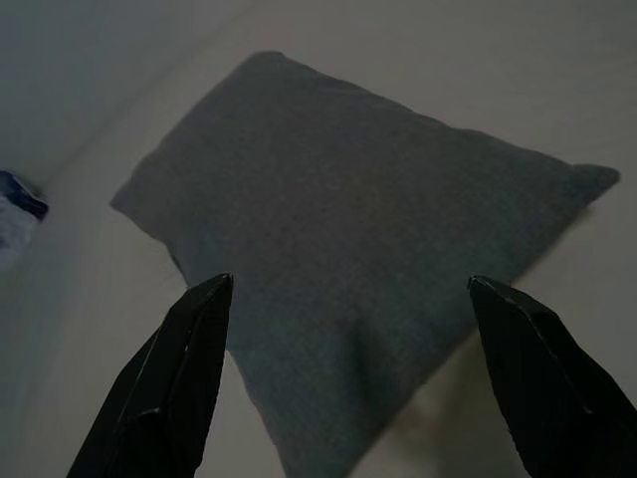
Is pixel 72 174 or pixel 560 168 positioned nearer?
pixel 560 168

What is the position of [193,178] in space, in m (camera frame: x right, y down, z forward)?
(-0.124, -0.055, 0.397)

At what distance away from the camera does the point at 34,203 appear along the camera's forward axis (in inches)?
33.75

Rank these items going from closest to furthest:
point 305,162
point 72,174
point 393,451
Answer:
point 393,451, point 305,162, point 72,174

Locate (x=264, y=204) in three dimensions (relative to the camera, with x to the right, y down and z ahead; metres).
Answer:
(-0.043, -0.024, 0.320)

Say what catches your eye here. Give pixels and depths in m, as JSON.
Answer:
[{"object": "pillow", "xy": [348, 249], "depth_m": 0.266}]

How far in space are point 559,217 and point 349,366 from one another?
16.6 centimetres

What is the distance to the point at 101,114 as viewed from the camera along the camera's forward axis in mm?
878

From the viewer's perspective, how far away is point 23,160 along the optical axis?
88.3 cm

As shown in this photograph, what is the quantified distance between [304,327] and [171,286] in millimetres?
181

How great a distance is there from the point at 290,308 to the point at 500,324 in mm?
189

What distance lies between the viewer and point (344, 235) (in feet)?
0.893

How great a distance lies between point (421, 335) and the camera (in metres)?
0.238

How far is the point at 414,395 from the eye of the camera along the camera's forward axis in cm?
24.3

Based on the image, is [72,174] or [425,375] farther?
[72,174]

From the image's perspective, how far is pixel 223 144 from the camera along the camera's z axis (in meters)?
0.394

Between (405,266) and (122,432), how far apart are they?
203mm

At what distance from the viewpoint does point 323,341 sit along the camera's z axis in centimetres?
25.6
